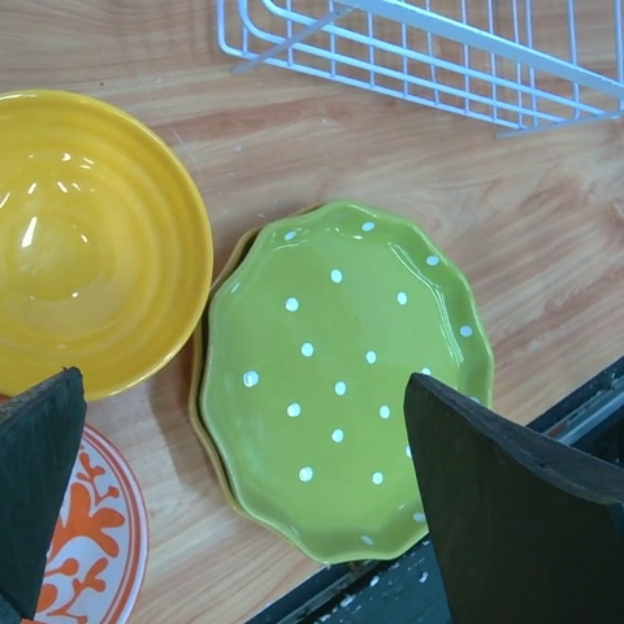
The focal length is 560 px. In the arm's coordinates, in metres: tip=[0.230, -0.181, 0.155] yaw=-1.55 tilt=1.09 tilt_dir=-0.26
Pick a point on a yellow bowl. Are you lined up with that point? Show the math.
Yellow bowl: pixel (50, 237)
Going straight down, the gripper lands at: (136, 385)
Gap right in the image ≈ -0.033 m
Gap up in the image ≈ 0.064 m
Image right, in the arm's axes = (cos(yaw), sin(yaw)) = (cos(-1.55), sin(-1.55)) = (0.021, -1.000)
Image up, in the arm's axes = (-sin(yaw), cos(yaw)) = (1.000, 0.021)
Move = gap right · image right + gap up · image up = -0.033 · (0.021, -1.000) + 0.064 · (1.000, 0.021) = (0.063, 0.034) m
Goal = tip + move = (0.230, -0.181) + (0.063, 0.034) = (0.293, -0.147) m
Length of the move = √(0.063² + 0.034²) = 0.072 m
Lined up (within 0.02 m)? 0.072 ≥ 0.02, so no
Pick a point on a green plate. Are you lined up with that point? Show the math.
Green plate: pixel (343, 308)
Going straight down, the gripper lands at: (136, 385)
Gap right in the image ≈ 0.128 m
Gap up in the image ≈ 0.045 m
Image right, in the arm's axes = (cos(yaw), sin(yaw)) = (cos(-1.55), sin(-1.55)) = (0.021, -1.000)
Image up, in the arm's axes = (-sin(yaw), cos(yaw)) = (1.000, 0.021)
Move = gap right · image right + gap up · image up = 0.128 · (0.021, -1.000) + 0.045 · (1.000, 0.021) = (0.048, -0.127) m
Goal = tip + move = (0.230, -0.181) + (0.048, -0.127) = (0.278, -0.308) m
Length of the move = √(0.048² + (-0.127)²) = 0.136 m
Lined up (within 0.02 m)? 0.136 ≥ 0.02, so no
